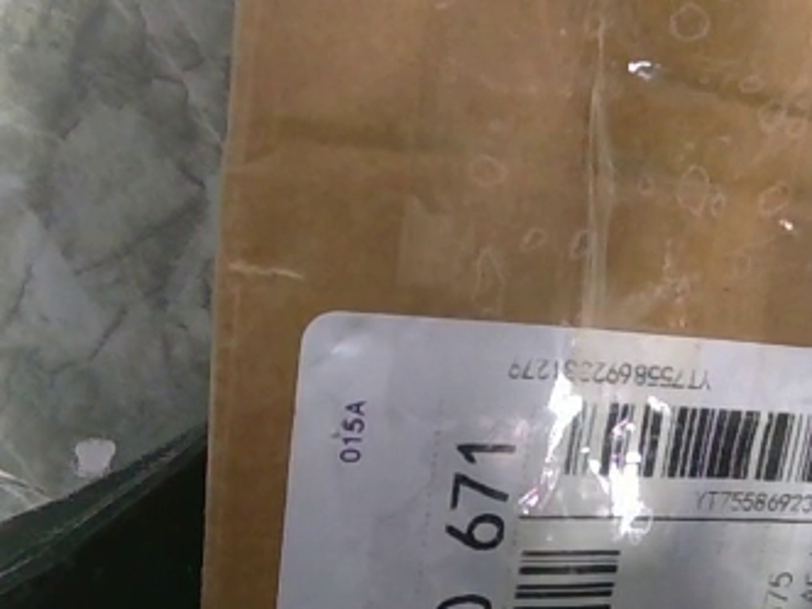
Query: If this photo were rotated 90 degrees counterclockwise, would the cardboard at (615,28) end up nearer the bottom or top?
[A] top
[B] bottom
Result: A
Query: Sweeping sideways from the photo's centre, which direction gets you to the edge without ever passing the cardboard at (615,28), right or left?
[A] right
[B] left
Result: B
